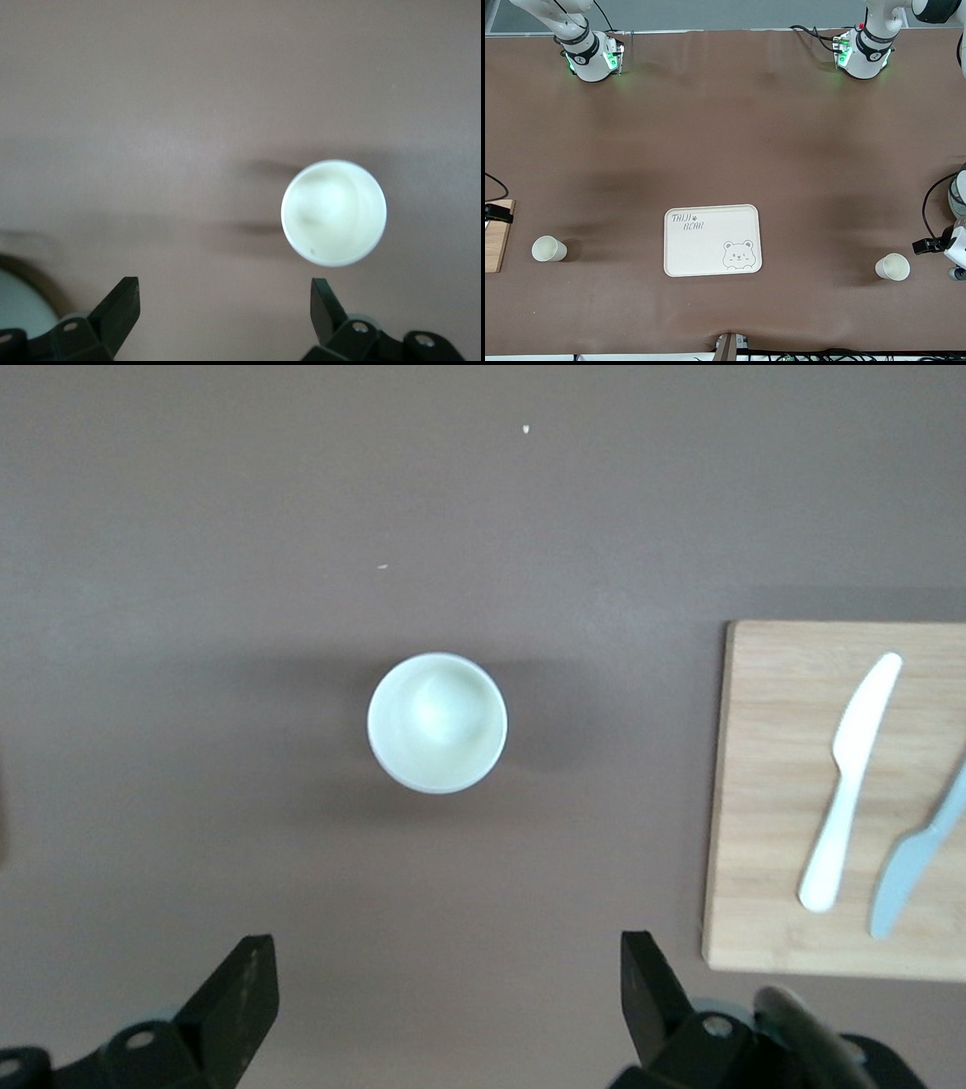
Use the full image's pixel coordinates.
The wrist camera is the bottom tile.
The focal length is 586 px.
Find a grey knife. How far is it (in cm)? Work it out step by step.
Pixel: (921, 862)
Edges: (902, 836), (933, 855)
Apparent size = sqrt((933 - 902)^2 + (855 - 836)^2) = 36 px
Real size: about 2.5 cm
Distance from the camera = focal length * real size / apparent size = 586 * 2.5 / 36 = 40.7 cm
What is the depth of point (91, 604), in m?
0.399
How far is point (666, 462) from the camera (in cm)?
36.9
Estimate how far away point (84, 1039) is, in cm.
44.4
